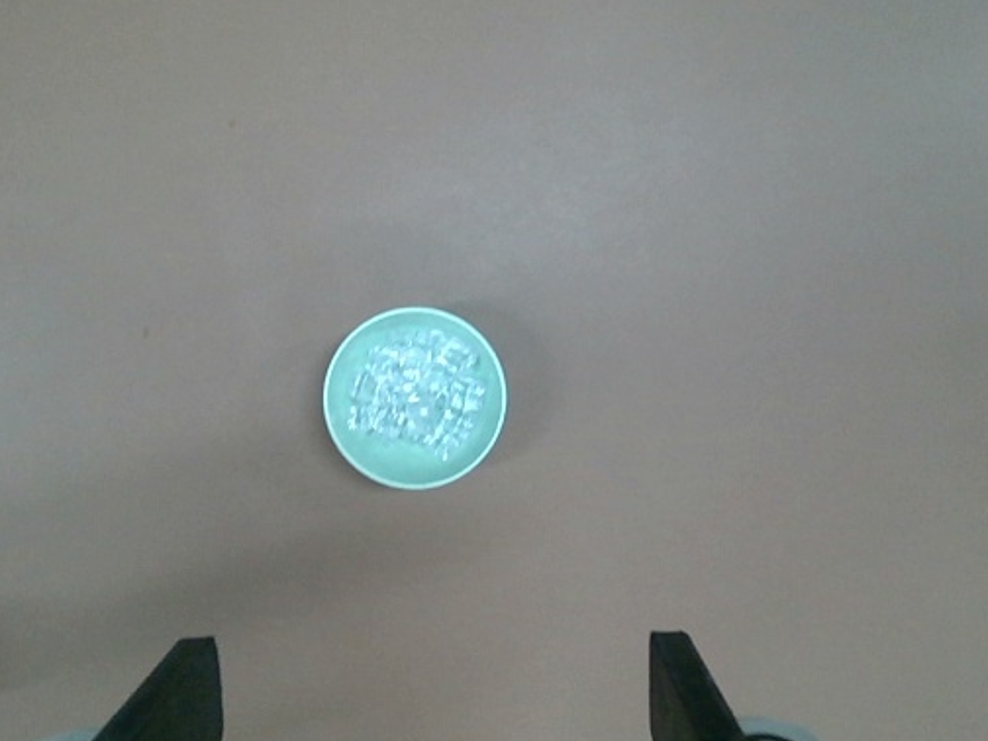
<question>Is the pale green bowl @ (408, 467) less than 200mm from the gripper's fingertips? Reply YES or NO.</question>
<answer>NO.</answer>
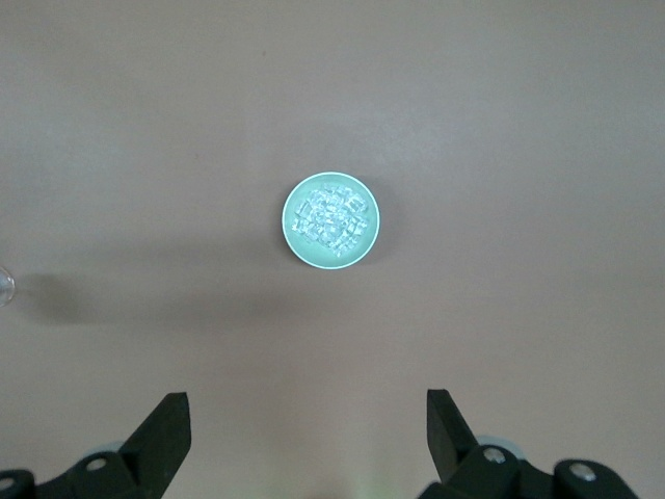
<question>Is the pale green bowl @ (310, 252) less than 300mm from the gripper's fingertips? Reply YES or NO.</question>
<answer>NO.</answer>
